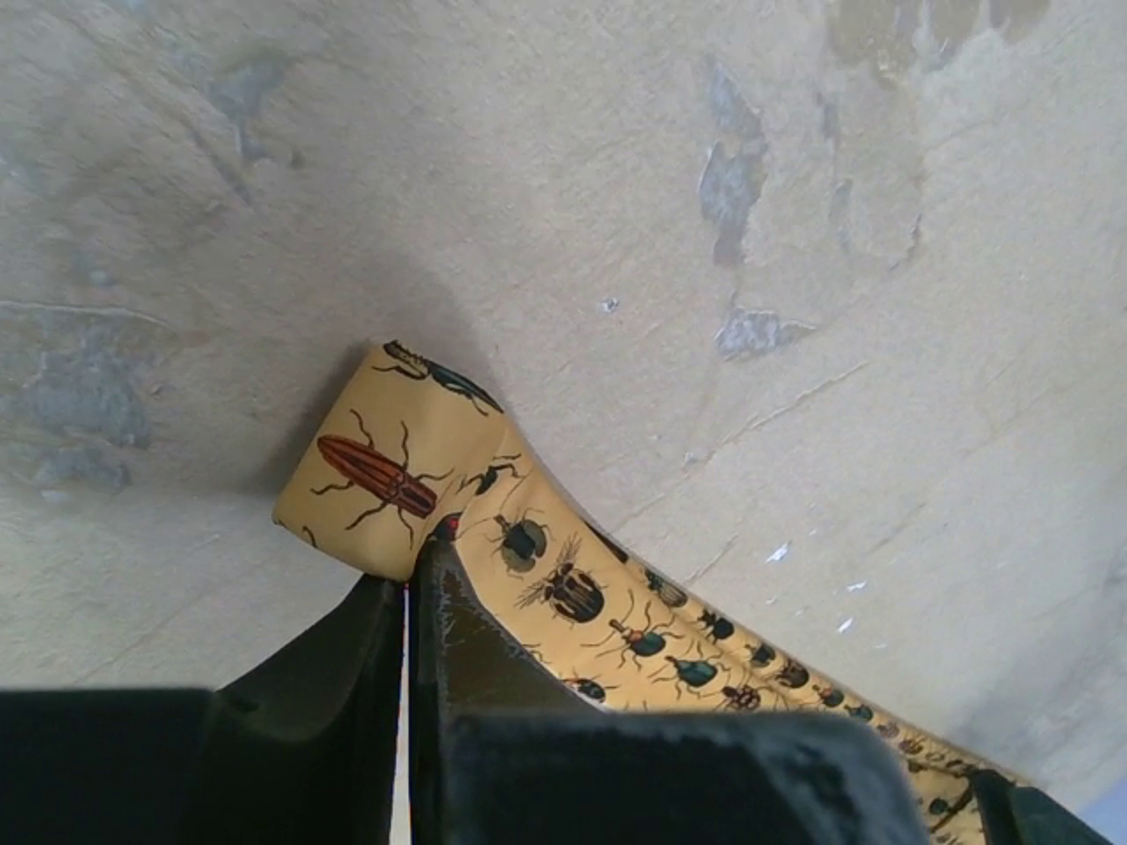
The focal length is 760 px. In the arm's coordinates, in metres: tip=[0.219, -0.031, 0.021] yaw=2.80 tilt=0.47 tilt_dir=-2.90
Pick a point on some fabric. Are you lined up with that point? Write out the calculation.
Fabric: pixel (416, 474)
Going straight down, the gripper lands at: (399, 516)
Offset right in the image ≈ -0.002 m
Offset up in the image ≈ 0.025 m
Image right, in the arm's axes = (cos(yaw), sin(yaw)) = (cos(2.80), sin(2.80)) = (-0.942, 0.335)
Image up, in the arm's axes = (-sin(yaw), cos(yaw)) = (-0.335, -0.942)
Move = offset right × image right + offset up × image up = -0.002 × (-0.942, 0.335) + 0.025 × (-0.335, -0.942) = (-0.006, -0.024) m
New position = tip + move = (0.219, -0.031) + (-0.006, -0.024) = (0.213, -0.055) m
Length of the move = √((-0.006)² + (-0.024)²) = 0.025 m
Lined up (within 0.02 m)? 0.025 ≥ 0.02, so no
